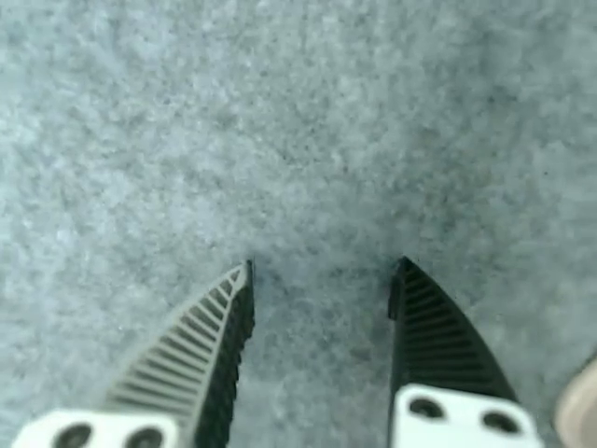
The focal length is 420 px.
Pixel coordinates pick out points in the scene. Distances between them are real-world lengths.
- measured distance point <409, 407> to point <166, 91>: 9.1 centimeters
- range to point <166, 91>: 10.8 centimeters
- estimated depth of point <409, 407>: 7.5 centimeters
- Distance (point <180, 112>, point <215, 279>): 4.6 centimeters
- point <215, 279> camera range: 11.8 centimeters
